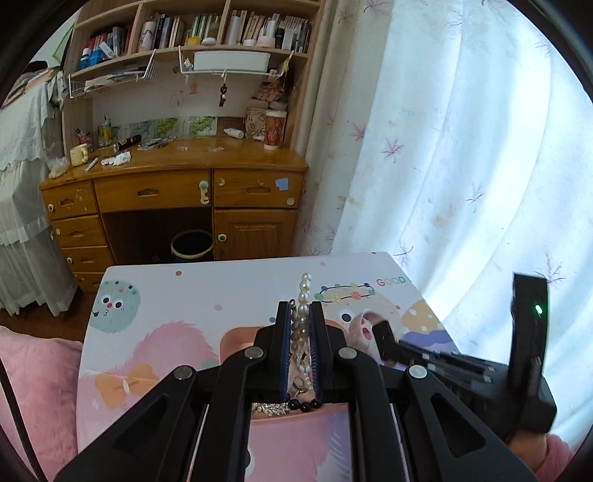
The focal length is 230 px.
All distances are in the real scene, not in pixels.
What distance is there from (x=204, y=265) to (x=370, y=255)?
1.255 ft

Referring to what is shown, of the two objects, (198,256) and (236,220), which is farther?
(198,256)

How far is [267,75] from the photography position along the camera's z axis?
717 millimetres

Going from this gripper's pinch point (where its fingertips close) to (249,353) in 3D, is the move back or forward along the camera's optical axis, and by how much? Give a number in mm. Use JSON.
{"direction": "back", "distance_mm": 55}

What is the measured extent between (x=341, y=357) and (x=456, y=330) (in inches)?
16.99

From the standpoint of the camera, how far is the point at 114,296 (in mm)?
312

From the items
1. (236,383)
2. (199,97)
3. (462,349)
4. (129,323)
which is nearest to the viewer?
(236,383)

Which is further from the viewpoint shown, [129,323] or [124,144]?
[124,144]

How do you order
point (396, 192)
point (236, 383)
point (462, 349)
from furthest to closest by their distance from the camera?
point (396, 192) → point (462, 349) → point (236, 383)

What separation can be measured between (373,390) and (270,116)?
0.976 metres

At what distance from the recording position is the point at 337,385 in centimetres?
6.5

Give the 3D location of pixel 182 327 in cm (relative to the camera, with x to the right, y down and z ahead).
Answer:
(-17.4, 11.7, 30.8)

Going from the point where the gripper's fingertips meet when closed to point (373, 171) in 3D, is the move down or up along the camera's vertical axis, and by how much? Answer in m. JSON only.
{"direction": "up", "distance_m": 0.221}

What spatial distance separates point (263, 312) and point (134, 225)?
101.7 centimetres

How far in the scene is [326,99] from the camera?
0.657 meters

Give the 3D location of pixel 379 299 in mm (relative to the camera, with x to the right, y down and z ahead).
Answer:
(169, 95, 429)

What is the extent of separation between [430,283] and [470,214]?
0.575 ft

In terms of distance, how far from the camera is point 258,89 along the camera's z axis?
0.968 m

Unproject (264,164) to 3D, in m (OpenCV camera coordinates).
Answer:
(-0.107, -0.305, 0.750)

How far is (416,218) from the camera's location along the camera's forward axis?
1.497 feet

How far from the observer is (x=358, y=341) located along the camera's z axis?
0.344 metres

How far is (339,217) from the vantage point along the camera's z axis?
64.0 centimetres

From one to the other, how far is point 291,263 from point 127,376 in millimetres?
372

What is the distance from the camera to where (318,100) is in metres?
0.697

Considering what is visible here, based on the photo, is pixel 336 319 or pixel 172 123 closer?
pixel 336 319

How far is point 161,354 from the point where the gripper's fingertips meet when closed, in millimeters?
260

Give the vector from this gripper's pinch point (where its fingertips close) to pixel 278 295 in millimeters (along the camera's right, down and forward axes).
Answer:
(-29, 42, 267)
